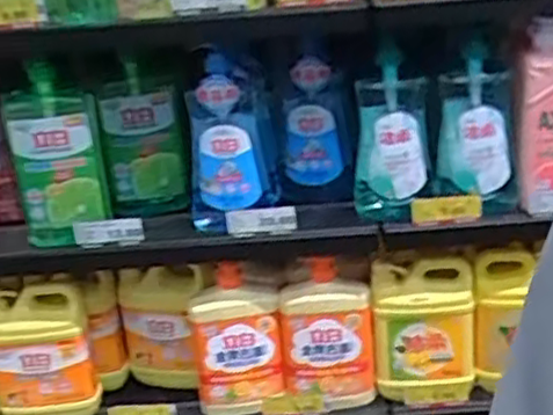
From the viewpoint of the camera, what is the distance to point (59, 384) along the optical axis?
123.2cm

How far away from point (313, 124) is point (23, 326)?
52.2 cm

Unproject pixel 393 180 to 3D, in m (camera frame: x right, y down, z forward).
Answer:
(0.158, -0.037, 1.060)

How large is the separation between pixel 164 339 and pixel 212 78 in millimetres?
468

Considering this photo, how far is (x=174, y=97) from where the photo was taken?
1.103 m

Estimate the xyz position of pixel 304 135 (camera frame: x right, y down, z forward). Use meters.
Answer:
(0.041, -0.106, 1.151)

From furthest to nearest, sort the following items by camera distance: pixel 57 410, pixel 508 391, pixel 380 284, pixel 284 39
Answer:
pixel 57 410 > pixel 380 284 > pixel 284 39 > pixel 508 391

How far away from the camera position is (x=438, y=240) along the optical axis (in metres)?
1.118

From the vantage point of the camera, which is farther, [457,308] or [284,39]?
[457,308]

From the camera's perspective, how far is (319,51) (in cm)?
106.4

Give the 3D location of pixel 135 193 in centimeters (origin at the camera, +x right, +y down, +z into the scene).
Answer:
(-20.4, -2.1, 114.7)

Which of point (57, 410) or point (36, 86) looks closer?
point (36, 86)

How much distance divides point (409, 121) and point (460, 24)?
0.486ft

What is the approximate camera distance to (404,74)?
1043 mm

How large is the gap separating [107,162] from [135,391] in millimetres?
437

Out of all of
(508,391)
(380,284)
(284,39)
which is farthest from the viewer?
(380,284)

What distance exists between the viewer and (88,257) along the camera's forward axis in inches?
44.53

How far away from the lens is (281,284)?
1189 millimetres

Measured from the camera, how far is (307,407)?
120.0 centimetres

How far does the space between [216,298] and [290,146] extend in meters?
0.246

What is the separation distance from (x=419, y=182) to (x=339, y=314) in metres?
0.230

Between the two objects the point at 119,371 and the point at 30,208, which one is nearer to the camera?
the point at 30,208

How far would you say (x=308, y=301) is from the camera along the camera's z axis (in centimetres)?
113.6
